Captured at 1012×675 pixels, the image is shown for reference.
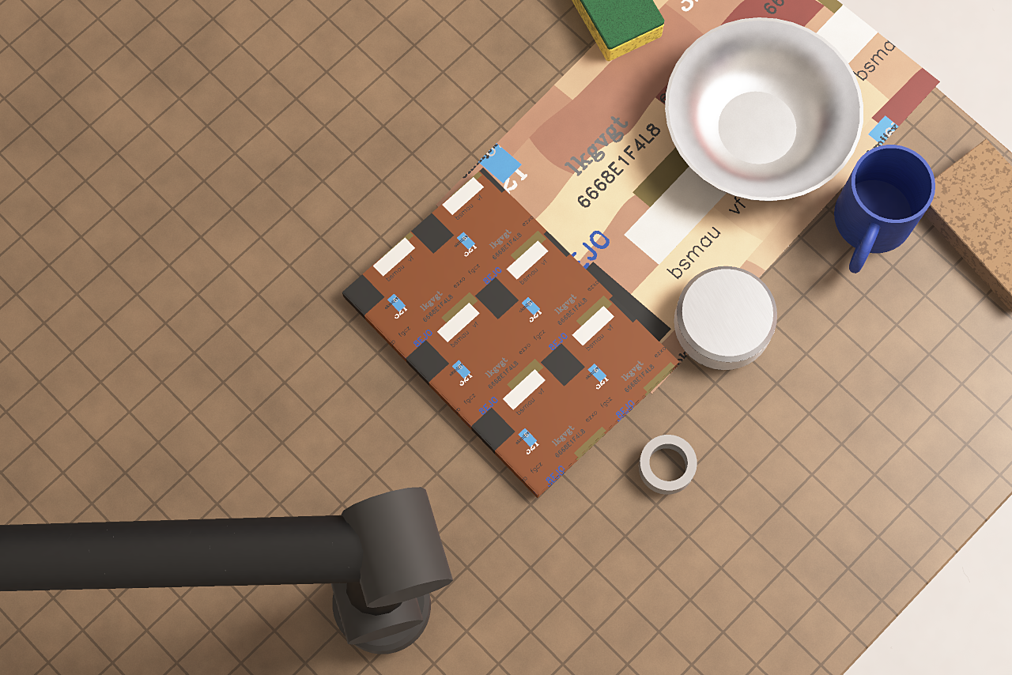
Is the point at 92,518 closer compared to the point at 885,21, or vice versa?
the point at 92,518

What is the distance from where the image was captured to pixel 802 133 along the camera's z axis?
148.7 centimetres

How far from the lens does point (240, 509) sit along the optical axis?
55.24 inches

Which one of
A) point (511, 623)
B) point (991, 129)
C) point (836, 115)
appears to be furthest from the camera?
point (991, 129)

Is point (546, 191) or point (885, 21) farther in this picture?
point (885, 21)

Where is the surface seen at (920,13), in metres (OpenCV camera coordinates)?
(0.604, -0.471, 2.429)

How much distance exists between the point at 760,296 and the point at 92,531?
23.36 inches

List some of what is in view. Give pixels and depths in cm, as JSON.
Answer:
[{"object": "bowl", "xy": [764, 109], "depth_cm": 149.4}, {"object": "mug", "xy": [885, 194], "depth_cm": 147.2}]

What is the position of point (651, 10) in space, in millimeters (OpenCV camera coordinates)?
(130, -292, 1491)

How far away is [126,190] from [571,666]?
1.875 feet

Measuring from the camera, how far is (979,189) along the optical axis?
1452mm

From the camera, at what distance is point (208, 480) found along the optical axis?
1410mm

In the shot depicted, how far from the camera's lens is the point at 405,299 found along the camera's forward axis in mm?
1436

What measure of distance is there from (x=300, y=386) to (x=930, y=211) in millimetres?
568

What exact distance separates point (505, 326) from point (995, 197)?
441mm

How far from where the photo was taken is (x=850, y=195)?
1.404 m

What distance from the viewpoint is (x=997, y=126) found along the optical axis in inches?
93.71

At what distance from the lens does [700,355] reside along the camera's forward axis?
55.45 inches
